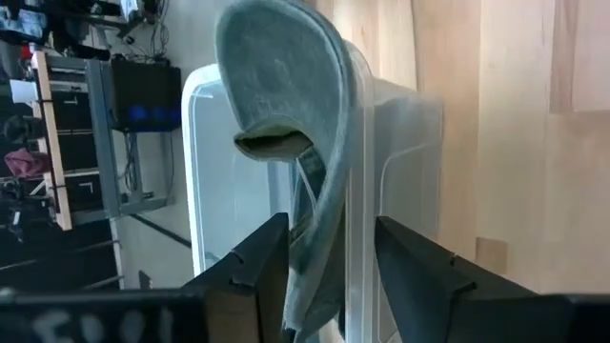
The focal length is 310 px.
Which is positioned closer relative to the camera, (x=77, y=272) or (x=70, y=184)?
(x=70, y=184)

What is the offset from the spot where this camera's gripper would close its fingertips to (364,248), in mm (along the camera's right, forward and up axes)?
(20, 56, -21)

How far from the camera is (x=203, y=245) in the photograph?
0.936 feet

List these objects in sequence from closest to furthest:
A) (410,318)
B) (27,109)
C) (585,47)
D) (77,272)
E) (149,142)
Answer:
(410,318) → (585,47) → (27,109) → (149,142) → (77,272)

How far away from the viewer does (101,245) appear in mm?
3860

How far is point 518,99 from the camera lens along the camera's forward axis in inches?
8.97

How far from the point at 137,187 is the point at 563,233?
306.6 centimetres

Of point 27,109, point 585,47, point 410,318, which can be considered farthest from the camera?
point 27,109

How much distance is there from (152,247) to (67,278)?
4.276 ft

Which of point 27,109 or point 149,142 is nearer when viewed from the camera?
point 27,109

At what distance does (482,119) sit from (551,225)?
9.2 cm

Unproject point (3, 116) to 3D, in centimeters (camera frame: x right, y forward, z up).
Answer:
(-212.2, 213.1, 40.3)

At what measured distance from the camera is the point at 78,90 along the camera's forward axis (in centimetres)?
224.0

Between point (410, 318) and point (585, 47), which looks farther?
point (585, 47)

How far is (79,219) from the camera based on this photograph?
7.635ft

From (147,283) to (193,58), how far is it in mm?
2778

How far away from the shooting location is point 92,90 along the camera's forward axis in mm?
2186

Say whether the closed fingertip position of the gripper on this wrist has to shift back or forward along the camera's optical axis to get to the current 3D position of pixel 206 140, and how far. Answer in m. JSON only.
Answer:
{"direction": "forward", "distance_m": 0.156}

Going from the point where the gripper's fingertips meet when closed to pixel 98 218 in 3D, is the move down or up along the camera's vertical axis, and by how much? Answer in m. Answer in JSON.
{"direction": "down", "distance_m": 0.333}

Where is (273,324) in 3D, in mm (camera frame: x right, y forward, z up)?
(-9, 79, -39)

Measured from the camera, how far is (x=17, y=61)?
225.2 cm

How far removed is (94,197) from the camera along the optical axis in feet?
7.873

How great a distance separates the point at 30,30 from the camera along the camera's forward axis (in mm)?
2538

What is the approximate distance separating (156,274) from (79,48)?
7.877 ft

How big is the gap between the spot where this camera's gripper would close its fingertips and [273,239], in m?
0.033

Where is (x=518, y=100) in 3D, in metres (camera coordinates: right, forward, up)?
(0.157, 0.228, 0.055)

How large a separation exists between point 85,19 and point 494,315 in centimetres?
348.2
